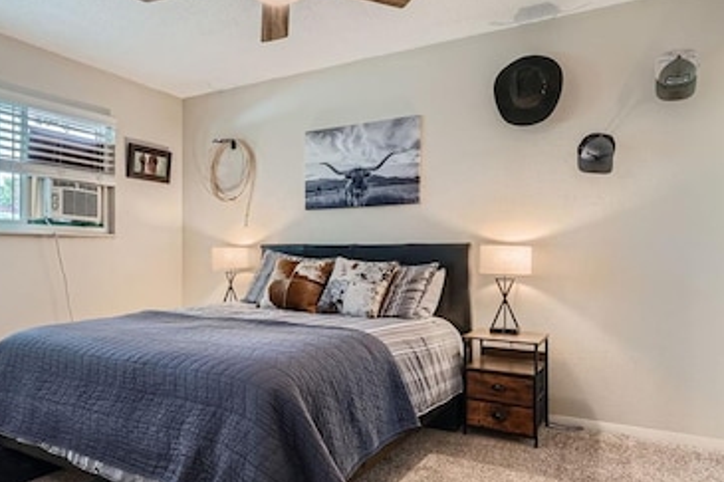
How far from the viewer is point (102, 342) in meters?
2.02

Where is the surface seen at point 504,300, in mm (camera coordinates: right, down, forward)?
(881, 382, 3514)

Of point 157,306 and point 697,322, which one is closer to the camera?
point 697,322

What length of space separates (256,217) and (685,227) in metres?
2.94

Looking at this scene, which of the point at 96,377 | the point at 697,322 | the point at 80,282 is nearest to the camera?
the point at 96,377

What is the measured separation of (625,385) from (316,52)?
9.52ft

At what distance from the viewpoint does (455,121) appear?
3699 millimetres

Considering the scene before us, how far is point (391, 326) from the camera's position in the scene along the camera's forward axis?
9.40 feet

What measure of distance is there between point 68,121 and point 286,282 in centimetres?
201

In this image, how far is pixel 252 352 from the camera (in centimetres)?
188

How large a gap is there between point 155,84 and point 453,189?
8.66 ft

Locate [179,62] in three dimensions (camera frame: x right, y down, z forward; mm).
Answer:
(-1379, -1329, 3883)

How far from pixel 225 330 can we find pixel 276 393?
0.89 m

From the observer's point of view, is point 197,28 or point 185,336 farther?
point 197,28

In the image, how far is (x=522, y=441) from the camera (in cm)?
303

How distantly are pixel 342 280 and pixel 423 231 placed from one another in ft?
2.41

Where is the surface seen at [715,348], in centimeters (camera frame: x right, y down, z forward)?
(184, 57, 305)

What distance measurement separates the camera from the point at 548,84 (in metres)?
3.36

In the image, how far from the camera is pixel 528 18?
3417mm

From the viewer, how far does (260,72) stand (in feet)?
13.8

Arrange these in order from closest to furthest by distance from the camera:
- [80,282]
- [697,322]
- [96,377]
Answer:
[96,377] < [697,322] < [80,282]

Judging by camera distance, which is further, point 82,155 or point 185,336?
point 82,155

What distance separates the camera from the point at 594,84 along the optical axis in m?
3.34
